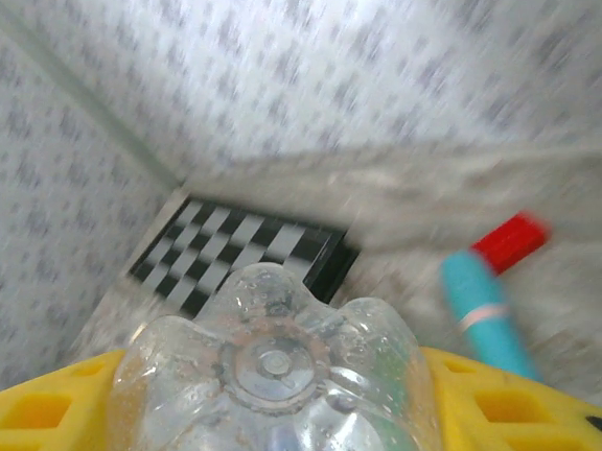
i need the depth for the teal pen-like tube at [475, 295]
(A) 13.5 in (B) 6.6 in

(A) 13.5 in

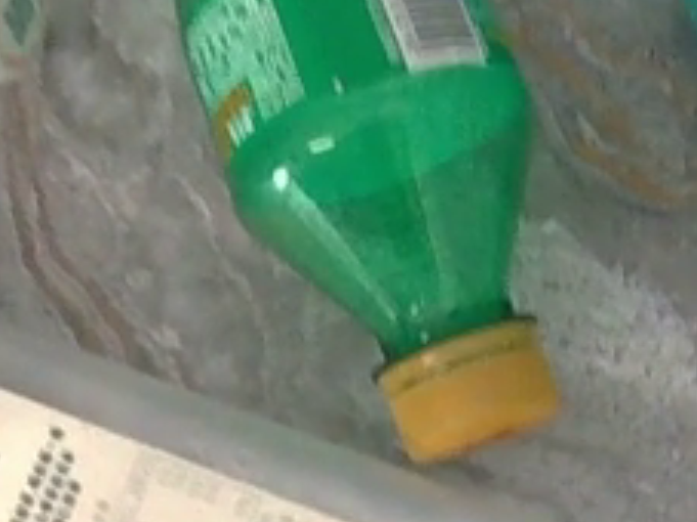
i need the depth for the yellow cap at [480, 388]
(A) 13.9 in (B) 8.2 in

(B) 8.2 in

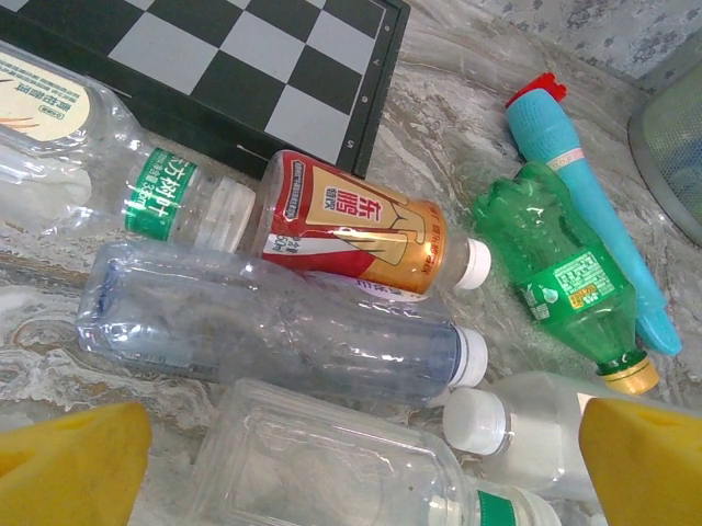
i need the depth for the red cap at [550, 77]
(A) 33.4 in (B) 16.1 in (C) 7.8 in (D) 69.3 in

(B) 16.1 in

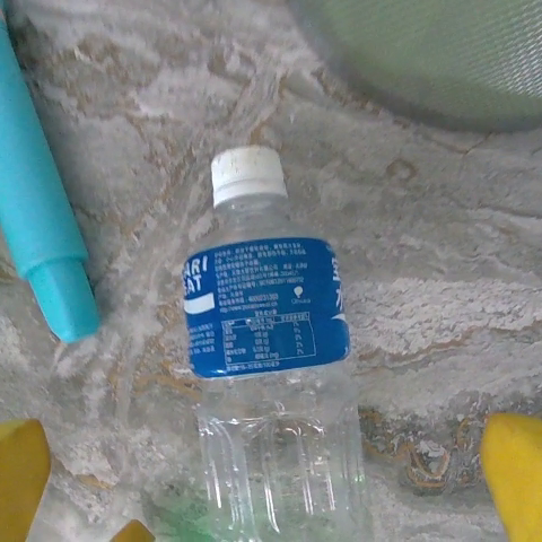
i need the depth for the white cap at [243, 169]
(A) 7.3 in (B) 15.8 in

(A) 7.3 in

